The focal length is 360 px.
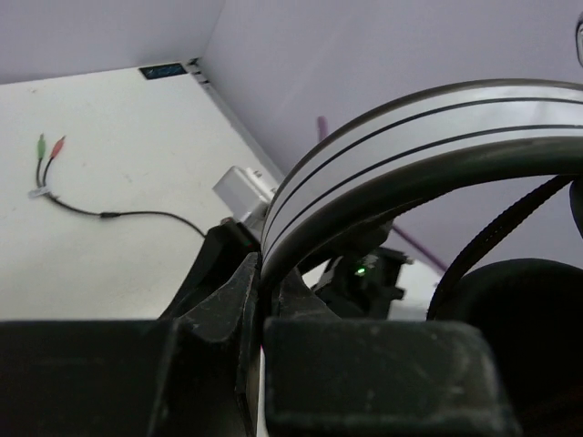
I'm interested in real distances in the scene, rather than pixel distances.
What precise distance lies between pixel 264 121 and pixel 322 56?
20.7 cm

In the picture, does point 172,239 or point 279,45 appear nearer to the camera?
point 172,239

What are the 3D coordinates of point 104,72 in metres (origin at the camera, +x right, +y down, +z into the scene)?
(-0.350, -0.290, 0.687)

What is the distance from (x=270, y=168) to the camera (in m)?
0.814

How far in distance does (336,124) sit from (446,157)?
0.667m

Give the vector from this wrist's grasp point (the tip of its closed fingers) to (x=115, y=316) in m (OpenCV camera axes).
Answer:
(-0.233, 0.116, 0.350)

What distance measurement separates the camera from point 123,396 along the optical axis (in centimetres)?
3.1

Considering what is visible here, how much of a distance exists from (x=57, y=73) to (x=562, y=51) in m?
0.789

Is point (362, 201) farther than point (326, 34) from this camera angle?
No

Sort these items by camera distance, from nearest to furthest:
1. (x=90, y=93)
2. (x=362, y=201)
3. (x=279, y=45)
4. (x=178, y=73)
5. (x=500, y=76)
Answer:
(x=362, y=201) < (x=500, y=76) < (x=90, y=93) < (x=279, y=45) < (x=178, y=73)

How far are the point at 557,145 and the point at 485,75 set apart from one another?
1.822 feet

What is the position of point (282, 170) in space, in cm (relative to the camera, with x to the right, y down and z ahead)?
(-0.4, -12.2, 85.0)

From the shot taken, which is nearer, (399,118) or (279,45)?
(399,118)

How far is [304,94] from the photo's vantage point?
0.734m

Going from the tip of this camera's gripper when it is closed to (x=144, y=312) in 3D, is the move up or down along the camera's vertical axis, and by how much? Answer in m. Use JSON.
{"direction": "down", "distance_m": 0.117}

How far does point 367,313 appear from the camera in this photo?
1.104ft

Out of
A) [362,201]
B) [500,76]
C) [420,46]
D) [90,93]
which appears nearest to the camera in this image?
[362,201]

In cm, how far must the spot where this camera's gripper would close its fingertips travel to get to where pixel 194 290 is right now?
16.5

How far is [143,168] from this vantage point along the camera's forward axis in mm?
633

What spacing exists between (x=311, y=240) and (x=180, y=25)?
0.785m

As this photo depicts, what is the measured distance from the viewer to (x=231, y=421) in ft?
0.244

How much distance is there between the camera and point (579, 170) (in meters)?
0.076

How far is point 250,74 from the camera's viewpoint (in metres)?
0.796

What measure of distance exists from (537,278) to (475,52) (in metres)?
0.481

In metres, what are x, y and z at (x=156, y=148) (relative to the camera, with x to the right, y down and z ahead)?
(-0.240, -0.137, 0.667)

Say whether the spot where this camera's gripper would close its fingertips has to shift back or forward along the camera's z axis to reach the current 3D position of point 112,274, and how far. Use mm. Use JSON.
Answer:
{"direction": "forward", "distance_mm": 374}

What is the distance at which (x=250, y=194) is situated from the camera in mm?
243
